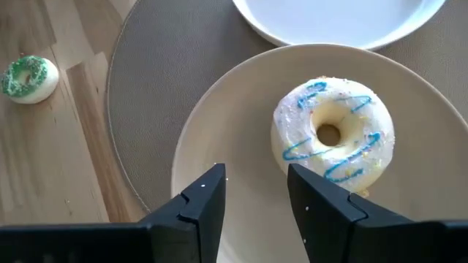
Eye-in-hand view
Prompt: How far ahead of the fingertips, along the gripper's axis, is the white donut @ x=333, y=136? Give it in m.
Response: 0.059

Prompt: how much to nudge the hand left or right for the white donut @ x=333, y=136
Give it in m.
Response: 0.057 to the right

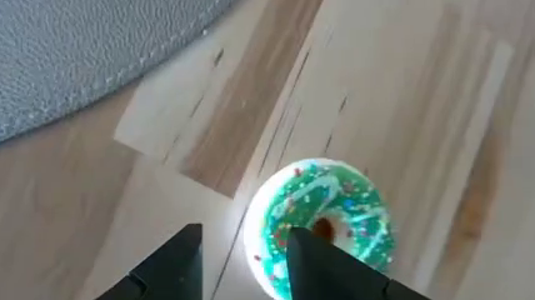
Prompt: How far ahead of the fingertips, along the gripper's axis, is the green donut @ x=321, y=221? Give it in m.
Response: 0.021

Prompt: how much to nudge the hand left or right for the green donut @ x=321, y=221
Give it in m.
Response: 0.024 to the right

